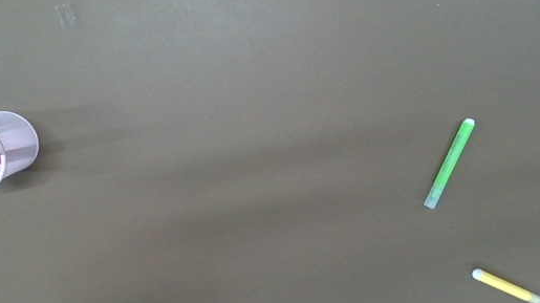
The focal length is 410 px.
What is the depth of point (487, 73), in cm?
53.1
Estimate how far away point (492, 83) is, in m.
0.53
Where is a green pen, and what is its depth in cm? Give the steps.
Location: (466, 129)
Endpoints: (428, 207), (470, 119)
Span in the image = sqrt((470 - 428)^2 + (207 - 119)^2) = 98 px
Actual span: about 13.0 cm
Distance = focal length * actual span / span in the image = 410 * 13.0 / 98 = 54.4 cm
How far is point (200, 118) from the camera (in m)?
0.54
